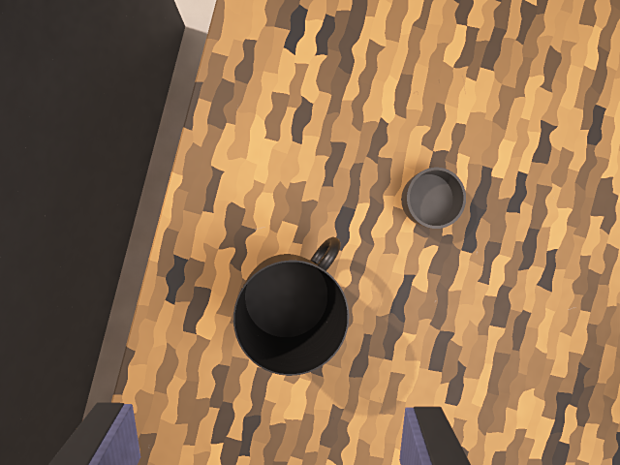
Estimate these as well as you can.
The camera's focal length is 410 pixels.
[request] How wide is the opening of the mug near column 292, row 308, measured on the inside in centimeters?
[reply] 9.4
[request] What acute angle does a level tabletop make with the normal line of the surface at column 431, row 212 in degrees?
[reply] 90
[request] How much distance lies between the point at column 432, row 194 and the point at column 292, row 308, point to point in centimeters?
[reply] 20.0
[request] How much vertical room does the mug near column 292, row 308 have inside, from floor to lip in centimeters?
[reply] 10.5
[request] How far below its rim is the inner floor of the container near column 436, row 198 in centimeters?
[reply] 2.1
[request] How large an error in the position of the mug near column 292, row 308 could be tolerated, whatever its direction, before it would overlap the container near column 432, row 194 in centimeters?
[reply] 8.9
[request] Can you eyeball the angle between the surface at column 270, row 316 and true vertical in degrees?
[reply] 90
